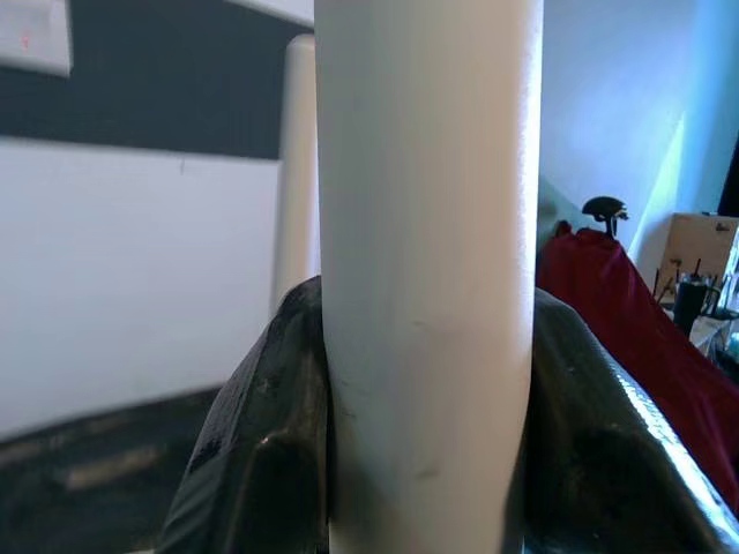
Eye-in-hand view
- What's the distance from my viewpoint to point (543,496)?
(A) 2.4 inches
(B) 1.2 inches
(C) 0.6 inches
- (A) 2.4 inches
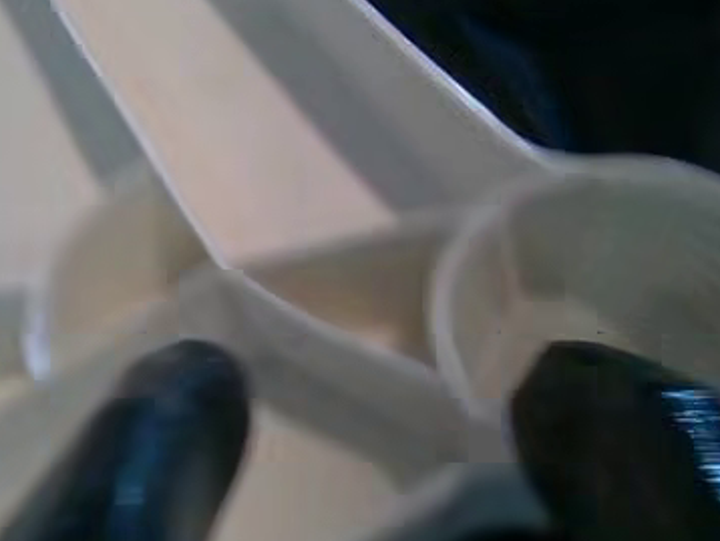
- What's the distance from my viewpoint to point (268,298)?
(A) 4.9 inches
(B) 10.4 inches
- (A) 4.9 inches
